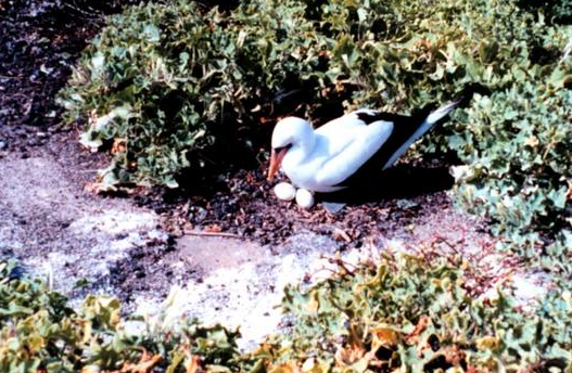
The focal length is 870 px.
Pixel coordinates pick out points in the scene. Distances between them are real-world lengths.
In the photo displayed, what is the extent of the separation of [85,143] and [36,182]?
33 centimetres

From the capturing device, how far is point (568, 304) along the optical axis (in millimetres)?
2988

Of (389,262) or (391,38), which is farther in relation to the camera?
(391,38)

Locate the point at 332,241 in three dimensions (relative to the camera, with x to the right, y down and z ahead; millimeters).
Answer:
(219, 256, 4075)

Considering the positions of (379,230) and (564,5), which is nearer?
(379,230)

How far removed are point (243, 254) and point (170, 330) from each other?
113 centimetres

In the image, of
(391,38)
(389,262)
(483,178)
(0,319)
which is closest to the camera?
(0,319)

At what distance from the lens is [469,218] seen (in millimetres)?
4140

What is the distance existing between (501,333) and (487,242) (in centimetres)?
114

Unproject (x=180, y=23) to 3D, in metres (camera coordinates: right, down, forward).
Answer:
(-0.57, -0.89, 4.73)

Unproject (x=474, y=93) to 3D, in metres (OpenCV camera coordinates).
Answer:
(0.92, -0.45, 4.18)

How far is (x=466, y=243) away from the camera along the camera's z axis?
399 centimetres

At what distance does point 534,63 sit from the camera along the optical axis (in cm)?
474

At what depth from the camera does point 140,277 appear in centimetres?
386

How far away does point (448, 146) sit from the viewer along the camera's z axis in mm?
4440

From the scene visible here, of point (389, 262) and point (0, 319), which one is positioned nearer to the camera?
point (0, 319)

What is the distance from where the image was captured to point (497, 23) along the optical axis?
15.5 feet

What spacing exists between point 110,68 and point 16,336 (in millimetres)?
2129

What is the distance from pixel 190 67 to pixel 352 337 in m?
2.04

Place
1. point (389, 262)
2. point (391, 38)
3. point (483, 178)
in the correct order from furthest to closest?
1. point (391, 38)
2. point (483, 178)
3. point (389, 262)

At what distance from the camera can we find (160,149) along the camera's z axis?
432 centimetres

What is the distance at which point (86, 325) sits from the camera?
109 inches

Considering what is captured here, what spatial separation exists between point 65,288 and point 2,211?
2.25 ft
